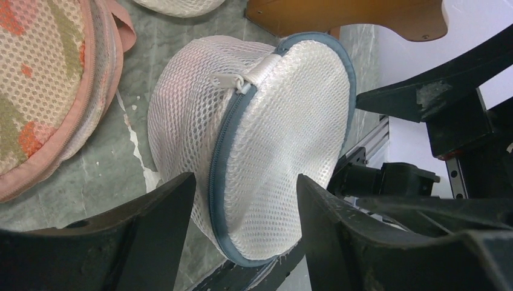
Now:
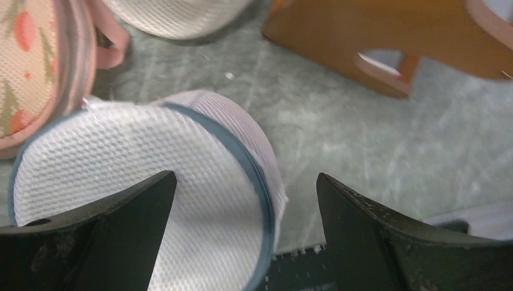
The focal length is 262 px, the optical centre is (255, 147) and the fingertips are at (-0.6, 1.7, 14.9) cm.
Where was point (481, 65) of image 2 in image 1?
[418, 32]
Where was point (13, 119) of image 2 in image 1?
[23, 137]
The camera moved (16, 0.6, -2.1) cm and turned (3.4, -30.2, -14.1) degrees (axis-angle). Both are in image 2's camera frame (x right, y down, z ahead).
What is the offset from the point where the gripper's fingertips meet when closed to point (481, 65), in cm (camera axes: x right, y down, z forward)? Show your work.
In image 1: (418, 32)
Lens distortion: small
Corrected for the turn = (418, 32) rotated by (-3.4, 30.2, 14.1) degrees = (792, 65)
Parallax in x = 792 - 481 = 311 px
Pixels from centre = 792 - 255 = 537 px
Depth = (focal length × move right - pixels from centre × move ahead) / parallax = (262 × 16 - 537 × (-2.1)) / 311 = (4192 - (-1127.7)) / 311 = 5319.7 / 311 = 17.1 cm
Right of the camera ≈ 15.0 cm
Down from the camera ≈ -5.4 cm
From the fingertips = (right, down, depth) - fingertips = (15.0, -5.4, 17.1) - (-0.6, 1.7, 14.9) = (15.6, -7.1, 2.2) cm
Between the fingers? no
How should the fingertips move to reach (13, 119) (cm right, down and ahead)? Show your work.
In image 1: (23, 137)
Lens distortion: small
Corrected for the turn = (23, 137) rotated by (-3.4, 30.2, 14.1) degrees = (207, 125)
Parallax in x = 207 - 13 = 194 px
Pixels from centre = 207 - 255 = -48 px
Depth = (focal length × move right - pixels from centre × move ahead) / parallax = (262 × 16 - (-48) × (-2.1)) / 194 = (4192 - 100.8) / 194 = 4091.2 / 194 = 21.1 cm
Right of the camera ≈ -19.8 cm
Down from the camera ≈ -2.2 cm
From the fingertips = (right, down, depth) - fingertips = (-19.8, -2.2, 21.1) - (-0.6, 1.7, 14.9) = (-19.2, -3.9, 6.2) cm
Between the fingers? no
